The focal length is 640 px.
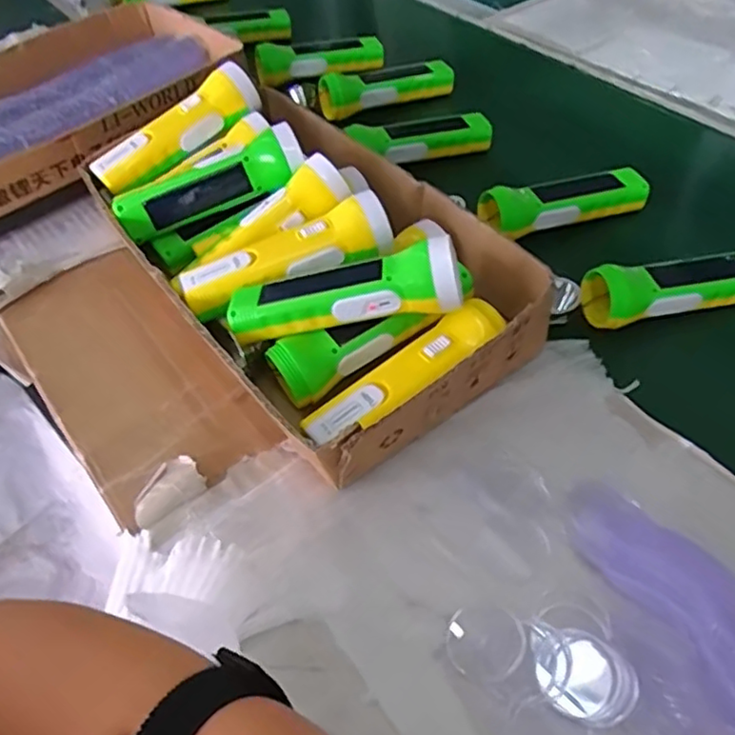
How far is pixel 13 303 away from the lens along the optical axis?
22.90 inches

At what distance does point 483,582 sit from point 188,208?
1.284 feet

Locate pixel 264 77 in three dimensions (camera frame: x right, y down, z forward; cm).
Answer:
(-12.9, -36.2, 80.1)

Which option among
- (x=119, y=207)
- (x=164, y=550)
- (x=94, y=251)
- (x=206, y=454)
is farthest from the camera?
(x=94, y=251)

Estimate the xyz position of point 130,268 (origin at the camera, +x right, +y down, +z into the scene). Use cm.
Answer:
(-21.9, -9.1, 59.3)

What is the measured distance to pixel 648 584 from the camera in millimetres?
374

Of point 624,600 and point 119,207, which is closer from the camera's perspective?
point 624,600

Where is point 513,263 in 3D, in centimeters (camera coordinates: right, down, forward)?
(11.2, -8.0, 49.1)

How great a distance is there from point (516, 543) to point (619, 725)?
112 mm

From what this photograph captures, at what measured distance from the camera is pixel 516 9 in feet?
2.98

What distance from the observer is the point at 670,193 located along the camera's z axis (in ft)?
3.21

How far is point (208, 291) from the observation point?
485 mm

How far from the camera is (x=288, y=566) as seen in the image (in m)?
0.41

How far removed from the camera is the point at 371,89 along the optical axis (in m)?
0.74

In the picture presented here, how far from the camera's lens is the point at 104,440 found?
489 mm

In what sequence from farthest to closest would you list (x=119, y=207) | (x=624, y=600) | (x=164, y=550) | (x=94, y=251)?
(x=94, y=251)
(x=119, y=207)
(x=164, y=550)
(x=624, y=600)

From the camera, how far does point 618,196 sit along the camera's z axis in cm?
60.4

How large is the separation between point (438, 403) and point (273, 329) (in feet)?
0.42

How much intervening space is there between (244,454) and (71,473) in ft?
2.15

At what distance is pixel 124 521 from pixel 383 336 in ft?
0.73

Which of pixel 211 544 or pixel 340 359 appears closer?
pixel 211 544

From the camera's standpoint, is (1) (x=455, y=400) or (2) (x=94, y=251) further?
(2) (x=94, y=251)

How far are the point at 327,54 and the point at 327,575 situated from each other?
65.1 centimetres
